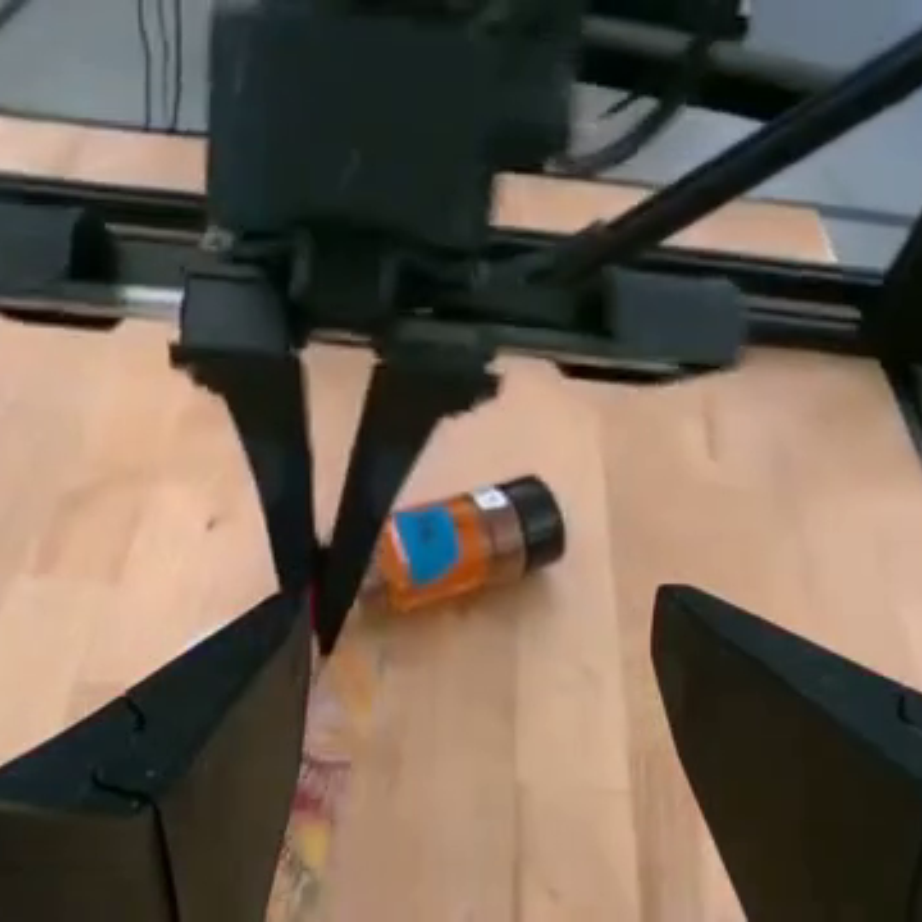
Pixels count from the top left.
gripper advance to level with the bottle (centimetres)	23
